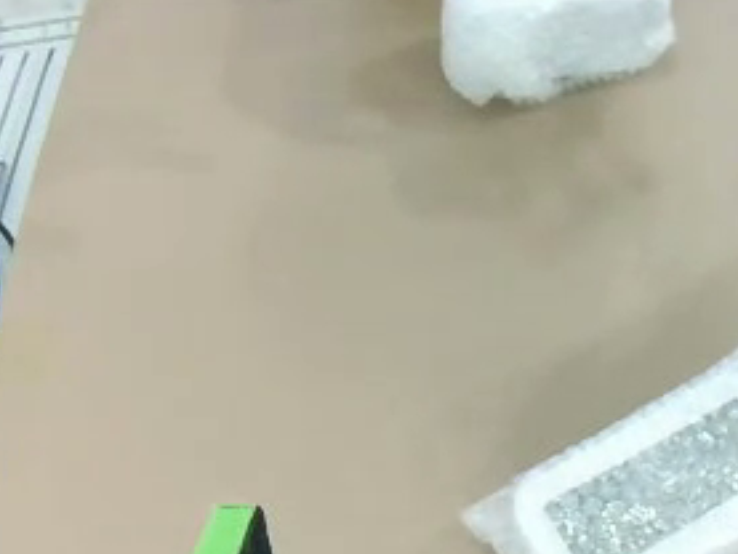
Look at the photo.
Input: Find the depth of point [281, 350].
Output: 547 mm.
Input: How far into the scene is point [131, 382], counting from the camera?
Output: 549 mm.
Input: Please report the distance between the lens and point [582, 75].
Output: 620 mm.
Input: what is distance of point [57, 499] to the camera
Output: 511 mm.
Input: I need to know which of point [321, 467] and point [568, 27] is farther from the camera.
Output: Point [568, 27].
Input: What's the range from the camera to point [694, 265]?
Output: 539 mm.
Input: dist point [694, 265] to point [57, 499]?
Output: 384 mm.
